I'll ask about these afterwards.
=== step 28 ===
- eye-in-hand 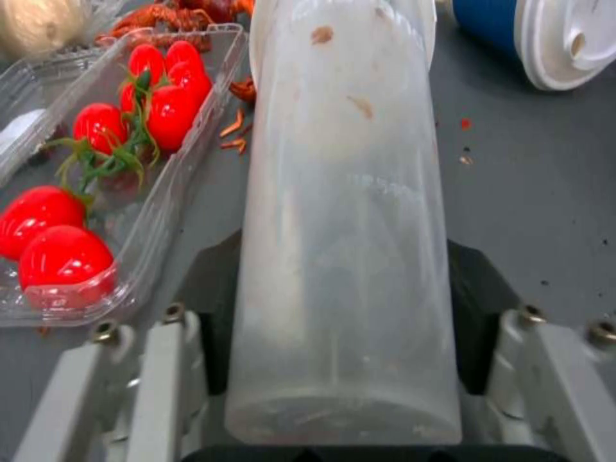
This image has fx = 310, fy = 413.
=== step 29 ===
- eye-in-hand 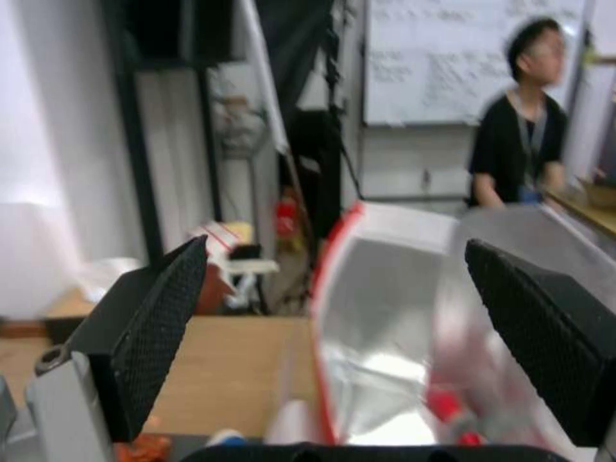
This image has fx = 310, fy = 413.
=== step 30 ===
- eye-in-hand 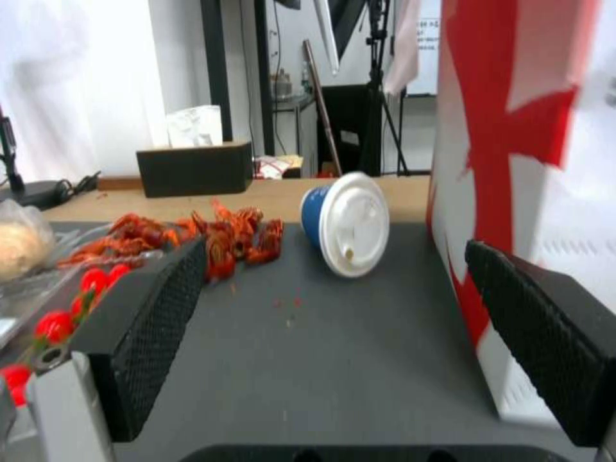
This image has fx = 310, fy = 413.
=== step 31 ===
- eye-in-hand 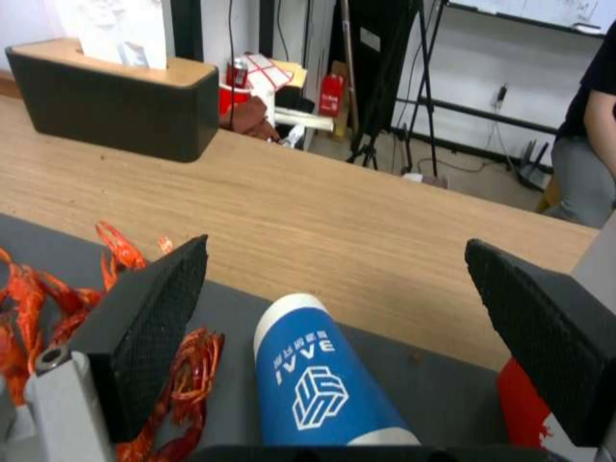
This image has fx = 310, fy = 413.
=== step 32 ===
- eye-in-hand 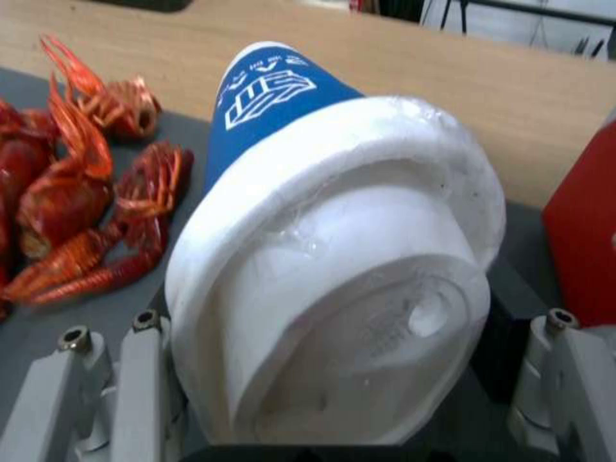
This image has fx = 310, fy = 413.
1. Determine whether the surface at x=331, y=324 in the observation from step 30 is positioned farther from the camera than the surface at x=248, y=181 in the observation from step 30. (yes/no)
no
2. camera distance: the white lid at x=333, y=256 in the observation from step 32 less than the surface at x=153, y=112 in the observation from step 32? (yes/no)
yes
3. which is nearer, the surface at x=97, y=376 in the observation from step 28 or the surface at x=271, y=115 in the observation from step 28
surface at x=97, y=376 in the observation from step 28
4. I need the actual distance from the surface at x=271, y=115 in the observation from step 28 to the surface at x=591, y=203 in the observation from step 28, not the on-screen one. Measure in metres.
0.167
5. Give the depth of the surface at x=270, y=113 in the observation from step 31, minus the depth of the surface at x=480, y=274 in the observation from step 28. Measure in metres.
0.749
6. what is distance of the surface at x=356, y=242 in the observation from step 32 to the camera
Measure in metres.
0.065
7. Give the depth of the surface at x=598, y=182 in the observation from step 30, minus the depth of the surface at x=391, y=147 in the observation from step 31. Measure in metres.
-2.213
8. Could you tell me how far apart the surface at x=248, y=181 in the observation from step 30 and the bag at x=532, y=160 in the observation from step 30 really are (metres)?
0.595
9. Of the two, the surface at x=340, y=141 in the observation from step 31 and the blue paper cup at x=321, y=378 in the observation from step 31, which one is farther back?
surface at x=340, y=141 in the observation from step 31
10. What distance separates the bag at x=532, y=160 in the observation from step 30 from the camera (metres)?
0.174
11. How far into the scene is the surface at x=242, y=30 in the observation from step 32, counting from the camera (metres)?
0.346
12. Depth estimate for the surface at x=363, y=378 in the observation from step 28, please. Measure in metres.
0.070
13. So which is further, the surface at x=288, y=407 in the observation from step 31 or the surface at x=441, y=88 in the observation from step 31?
surface at x=441, y=88 in the observation from step 31
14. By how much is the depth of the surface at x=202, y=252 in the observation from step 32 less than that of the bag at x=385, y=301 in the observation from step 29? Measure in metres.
0.318
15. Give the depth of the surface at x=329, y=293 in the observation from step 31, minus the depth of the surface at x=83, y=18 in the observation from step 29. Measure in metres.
-0.385
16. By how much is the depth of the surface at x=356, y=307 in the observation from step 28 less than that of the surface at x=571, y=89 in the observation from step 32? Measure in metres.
0.245
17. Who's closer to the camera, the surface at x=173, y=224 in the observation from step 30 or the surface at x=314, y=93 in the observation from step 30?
surface at x=173, y=224 in the observation from step 30
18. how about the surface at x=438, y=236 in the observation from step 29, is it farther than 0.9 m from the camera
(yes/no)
no
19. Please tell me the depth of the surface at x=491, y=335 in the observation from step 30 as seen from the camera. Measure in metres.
0.219
